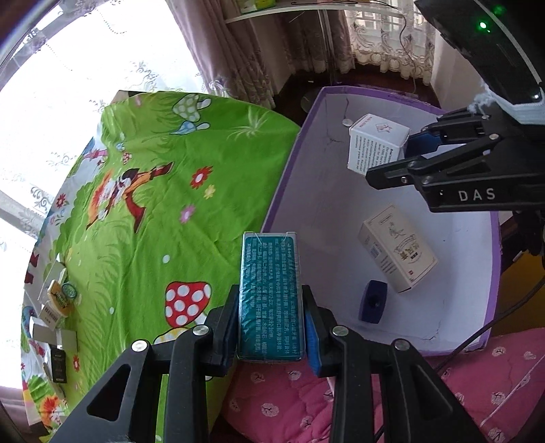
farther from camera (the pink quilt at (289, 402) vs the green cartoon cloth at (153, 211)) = the green cartoon cloth
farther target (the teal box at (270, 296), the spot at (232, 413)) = the spot at (232, 413)
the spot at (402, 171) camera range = 111 mm
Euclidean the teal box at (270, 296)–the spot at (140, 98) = 381 mm
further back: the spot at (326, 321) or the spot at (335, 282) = the spot at (335, 282)
